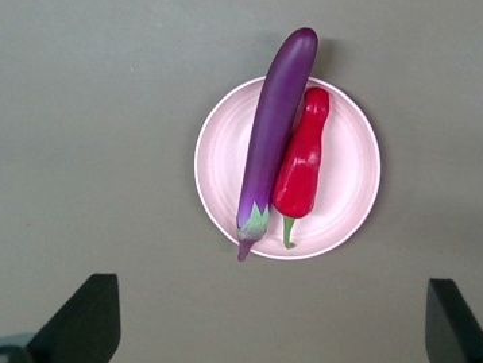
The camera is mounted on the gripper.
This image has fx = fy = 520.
Toward the purple eggplant at pixel (292, 65), the pink plate at pixel (348, 185) must move in the image in this vertical direction: up.
Looking at the image, the red chili pepper at pixel (294, 189) is positioned relative to the purple eggplant at pixel (292, 65) in this vertical direction: down.
to get centred horizontally in the frame, the pink plate at pixel (348, 185) needs to go left.
